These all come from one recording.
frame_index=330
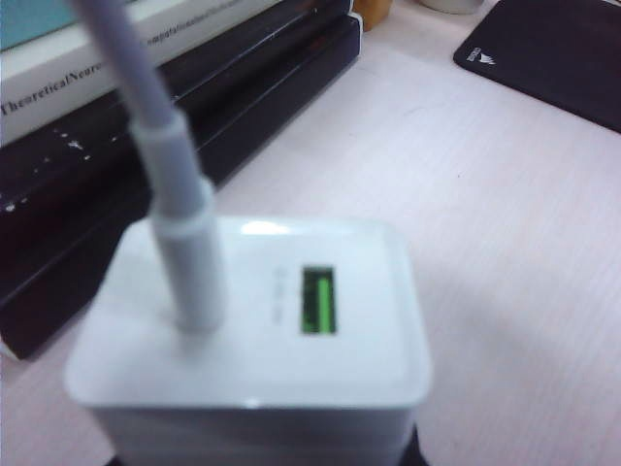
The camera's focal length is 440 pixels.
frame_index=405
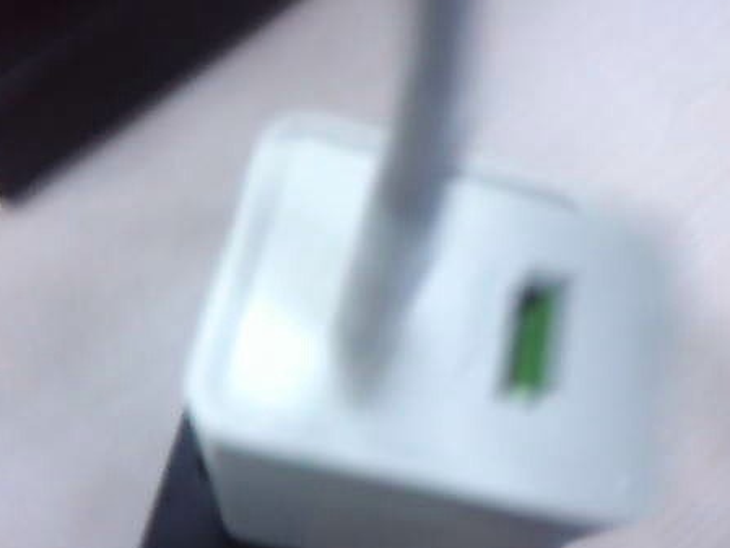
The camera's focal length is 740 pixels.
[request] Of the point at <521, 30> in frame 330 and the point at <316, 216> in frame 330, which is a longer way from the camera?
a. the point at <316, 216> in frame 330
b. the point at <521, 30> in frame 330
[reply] b.
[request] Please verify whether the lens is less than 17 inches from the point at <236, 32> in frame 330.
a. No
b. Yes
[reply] b.
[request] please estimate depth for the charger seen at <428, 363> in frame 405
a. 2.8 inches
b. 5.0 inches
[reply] a.
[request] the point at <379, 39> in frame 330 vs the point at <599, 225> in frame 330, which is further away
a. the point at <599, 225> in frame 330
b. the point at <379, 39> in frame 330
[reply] b.
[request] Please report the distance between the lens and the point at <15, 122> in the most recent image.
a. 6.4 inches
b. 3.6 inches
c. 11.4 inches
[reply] a.
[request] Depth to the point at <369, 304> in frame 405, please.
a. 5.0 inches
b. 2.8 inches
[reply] b.
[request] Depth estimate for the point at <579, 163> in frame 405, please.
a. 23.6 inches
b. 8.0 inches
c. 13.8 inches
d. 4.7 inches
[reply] b.
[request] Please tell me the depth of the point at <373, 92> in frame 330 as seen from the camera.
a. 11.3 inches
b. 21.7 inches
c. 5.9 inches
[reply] a.
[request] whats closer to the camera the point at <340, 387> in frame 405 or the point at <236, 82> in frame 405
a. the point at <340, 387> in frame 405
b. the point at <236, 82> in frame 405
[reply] a.
